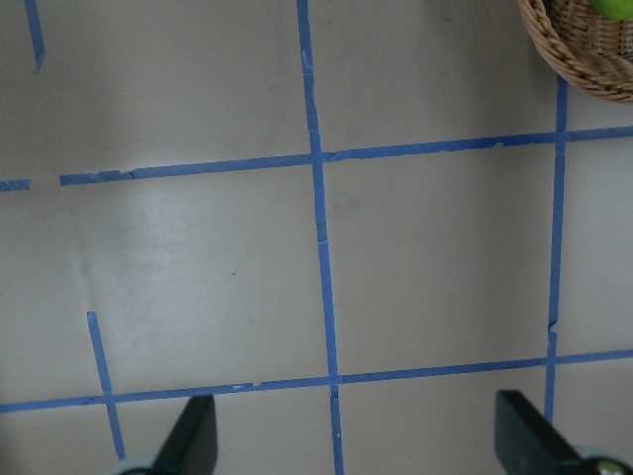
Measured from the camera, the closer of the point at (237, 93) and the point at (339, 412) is the point at (237, 93).
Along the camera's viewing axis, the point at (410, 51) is 0.42 m out.
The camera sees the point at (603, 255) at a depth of 0.47 m.
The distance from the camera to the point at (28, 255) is 0.46 m.
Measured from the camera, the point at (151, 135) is 0.43 m away.
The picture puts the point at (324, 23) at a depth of 0.41 m.
